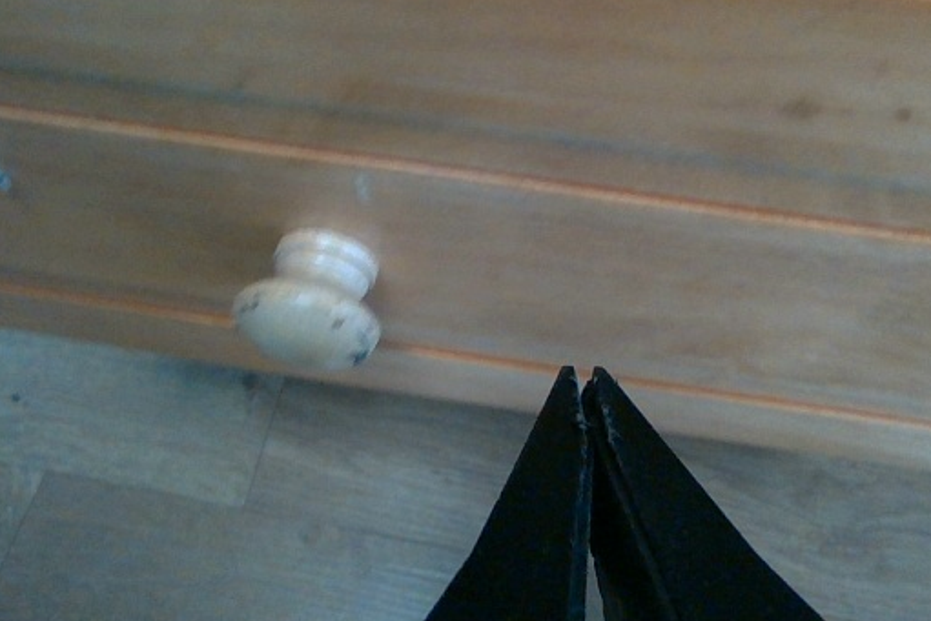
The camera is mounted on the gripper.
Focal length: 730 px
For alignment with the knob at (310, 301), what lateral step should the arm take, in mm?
40 to the left
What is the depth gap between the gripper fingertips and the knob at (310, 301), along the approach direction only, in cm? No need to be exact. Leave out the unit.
2
